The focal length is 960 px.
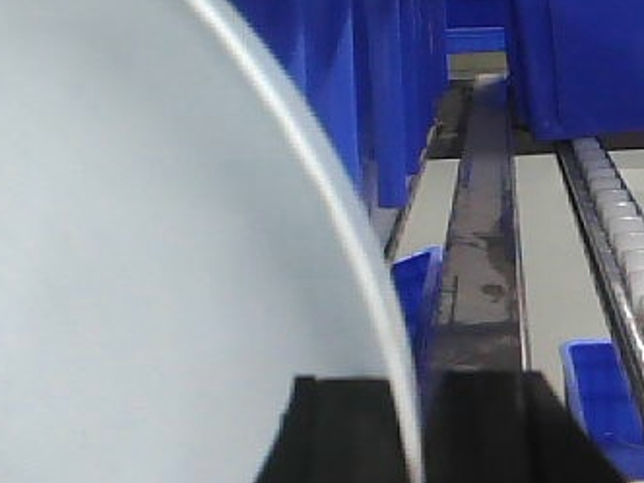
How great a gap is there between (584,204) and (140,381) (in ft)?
1.830

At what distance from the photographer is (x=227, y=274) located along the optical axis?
5.18 inches

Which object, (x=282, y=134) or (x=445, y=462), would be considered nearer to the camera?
(x=445, y=462)

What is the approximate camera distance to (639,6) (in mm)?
800

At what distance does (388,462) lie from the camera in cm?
9.1

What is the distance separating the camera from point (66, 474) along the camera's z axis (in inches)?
6.21

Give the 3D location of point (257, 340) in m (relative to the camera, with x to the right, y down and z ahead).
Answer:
(-0.009, 0.013, 0.132)

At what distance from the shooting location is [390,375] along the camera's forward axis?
108 mm

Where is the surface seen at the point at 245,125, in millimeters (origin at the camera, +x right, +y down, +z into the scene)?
(-9, -14, 116)

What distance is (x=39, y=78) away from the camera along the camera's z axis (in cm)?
13.3

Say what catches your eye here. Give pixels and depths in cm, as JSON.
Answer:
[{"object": "faint blue tint", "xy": [45, 289], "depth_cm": 14.7}]

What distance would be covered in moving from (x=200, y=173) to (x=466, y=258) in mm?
344

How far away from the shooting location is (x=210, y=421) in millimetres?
141

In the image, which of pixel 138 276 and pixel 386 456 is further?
pixel 138 276

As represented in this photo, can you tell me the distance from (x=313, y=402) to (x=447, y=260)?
14.57 inches

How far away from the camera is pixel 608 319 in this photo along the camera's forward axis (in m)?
0.490

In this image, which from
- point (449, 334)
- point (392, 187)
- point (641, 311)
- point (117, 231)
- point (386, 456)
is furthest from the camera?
point (392, 187)

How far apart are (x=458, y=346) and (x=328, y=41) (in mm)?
127
